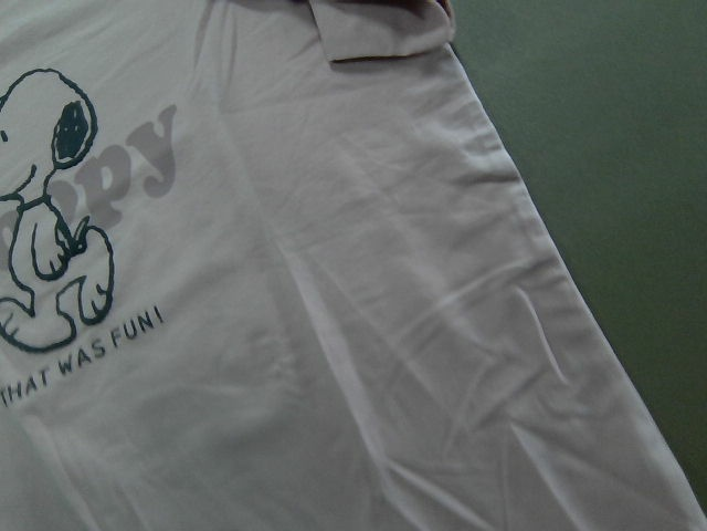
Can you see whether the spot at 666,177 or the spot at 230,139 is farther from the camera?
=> spot at 230,139
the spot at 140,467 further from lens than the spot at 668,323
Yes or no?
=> Yes.
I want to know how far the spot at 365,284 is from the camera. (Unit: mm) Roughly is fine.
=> 238
